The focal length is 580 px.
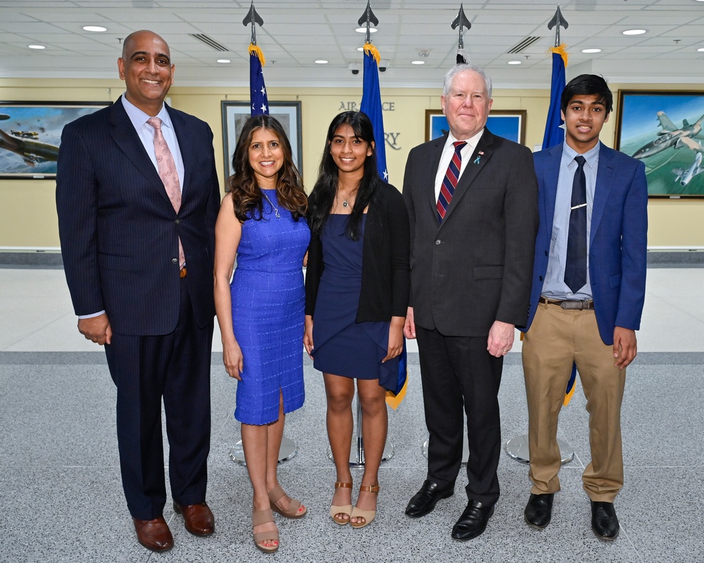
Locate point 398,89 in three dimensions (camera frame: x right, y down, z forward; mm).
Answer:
(747, -3108, 9406)

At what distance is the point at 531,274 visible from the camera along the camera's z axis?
90.4 inches

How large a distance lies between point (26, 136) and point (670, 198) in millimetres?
10300

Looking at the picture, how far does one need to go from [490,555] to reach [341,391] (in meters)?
0.90

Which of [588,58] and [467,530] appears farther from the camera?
[588,58]

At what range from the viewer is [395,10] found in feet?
17.7

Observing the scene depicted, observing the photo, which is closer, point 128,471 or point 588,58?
point 128,471

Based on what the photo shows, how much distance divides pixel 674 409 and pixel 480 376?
2118 mm

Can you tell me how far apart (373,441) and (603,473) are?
1.01 metres

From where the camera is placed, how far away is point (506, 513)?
105 inches

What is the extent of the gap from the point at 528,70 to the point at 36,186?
795 cm

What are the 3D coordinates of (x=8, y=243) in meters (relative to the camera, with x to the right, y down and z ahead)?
(-5.59, -0.62, 9.45)

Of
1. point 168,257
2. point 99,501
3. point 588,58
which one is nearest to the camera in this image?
point 168,257

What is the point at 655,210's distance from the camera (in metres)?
9.41

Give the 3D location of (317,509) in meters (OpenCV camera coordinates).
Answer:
(-0.16, 1.07, 2.72)

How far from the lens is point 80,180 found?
2098mm

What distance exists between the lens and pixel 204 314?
2414mm

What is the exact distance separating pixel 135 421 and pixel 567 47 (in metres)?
6.96

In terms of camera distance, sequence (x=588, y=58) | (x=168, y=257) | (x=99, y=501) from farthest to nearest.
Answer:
(x=588, y=58) → (x=99, y=501) → (x=168, y=257)

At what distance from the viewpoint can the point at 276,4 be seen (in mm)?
5191

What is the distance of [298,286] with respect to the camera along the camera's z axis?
8.05 ft

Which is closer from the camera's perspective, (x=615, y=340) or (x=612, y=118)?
(x=615, y=340)

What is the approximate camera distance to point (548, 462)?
8.63 feet
